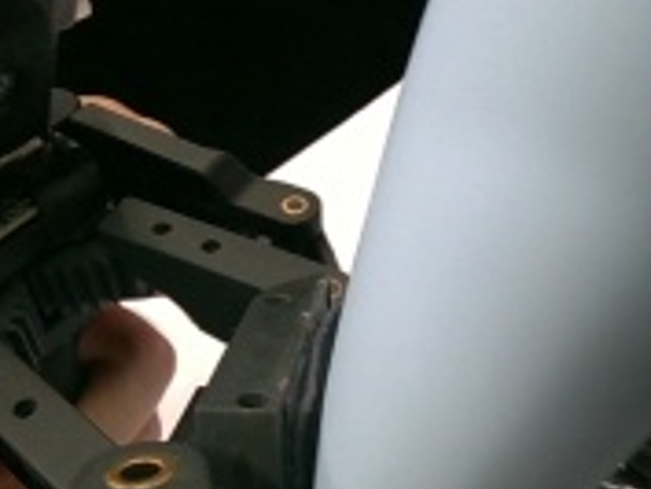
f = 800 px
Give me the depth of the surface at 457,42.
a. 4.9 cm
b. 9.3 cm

a

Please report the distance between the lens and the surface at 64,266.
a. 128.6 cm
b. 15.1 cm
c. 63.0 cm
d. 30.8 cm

b

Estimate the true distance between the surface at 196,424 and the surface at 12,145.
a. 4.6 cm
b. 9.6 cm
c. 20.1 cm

b

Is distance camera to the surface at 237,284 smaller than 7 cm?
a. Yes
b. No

b

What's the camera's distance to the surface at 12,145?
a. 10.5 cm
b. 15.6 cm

b

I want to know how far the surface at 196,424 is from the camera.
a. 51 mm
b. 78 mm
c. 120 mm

b

